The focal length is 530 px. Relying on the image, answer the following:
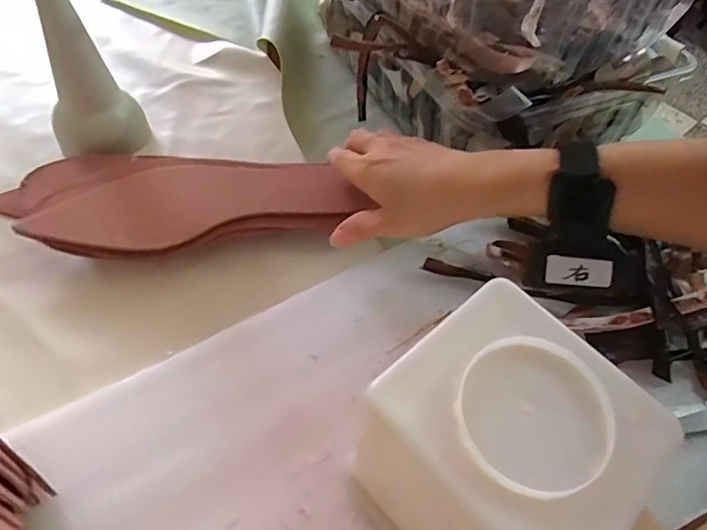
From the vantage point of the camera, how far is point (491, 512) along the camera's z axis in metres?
0.205

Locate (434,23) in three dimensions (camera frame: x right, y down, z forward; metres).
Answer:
(0.063, -0.186, 0.389)

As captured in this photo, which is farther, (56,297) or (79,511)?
(56,297)

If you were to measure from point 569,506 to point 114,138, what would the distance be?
17.07 inches

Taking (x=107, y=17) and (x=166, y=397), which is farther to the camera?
(x=107, y=17)

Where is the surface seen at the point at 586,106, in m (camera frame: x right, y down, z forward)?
(0.196, -0.133, 0.411)

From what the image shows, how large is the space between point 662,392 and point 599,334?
0.055 m

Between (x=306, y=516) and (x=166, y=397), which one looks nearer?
(x=306, y=516)

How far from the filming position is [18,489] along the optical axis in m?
0.269

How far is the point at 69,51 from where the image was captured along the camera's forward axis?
0.420 metres

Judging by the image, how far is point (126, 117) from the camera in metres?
0.477

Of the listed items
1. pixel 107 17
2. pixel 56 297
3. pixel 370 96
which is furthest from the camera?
pixel 107 17

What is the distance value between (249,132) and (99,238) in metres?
0.177

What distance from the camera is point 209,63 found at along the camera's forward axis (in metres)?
0.564

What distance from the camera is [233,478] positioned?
31.9cm

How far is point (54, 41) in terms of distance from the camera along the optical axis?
414 millimetres

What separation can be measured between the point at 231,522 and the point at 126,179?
0.847ft

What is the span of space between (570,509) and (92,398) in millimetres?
268

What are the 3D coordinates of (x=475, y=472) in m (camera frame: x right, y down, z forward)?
(0.050, 0.081, 0.212)

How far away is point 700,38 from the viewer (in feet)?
6.004

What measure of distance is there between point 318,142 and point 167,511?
0.311 m

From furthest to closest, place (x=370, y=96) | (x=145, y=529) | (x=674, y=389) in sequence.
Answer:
(x=370, y=96) > (x=674, y=389) > (x=145, y=529)

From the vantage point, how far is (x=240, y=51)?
0.576 meters
